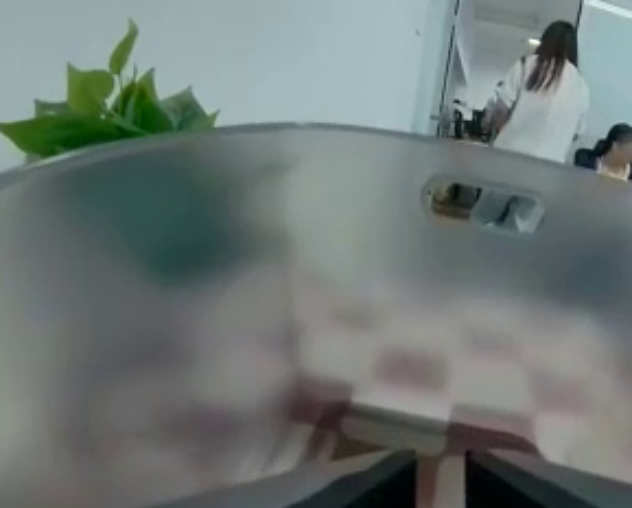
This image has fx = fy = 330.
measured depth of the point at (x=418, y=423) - 253 mm
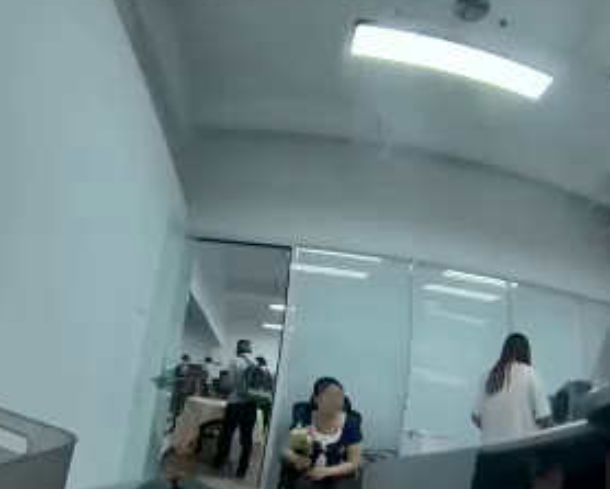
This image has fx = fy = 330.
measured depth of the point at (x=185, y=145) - 2961 mm
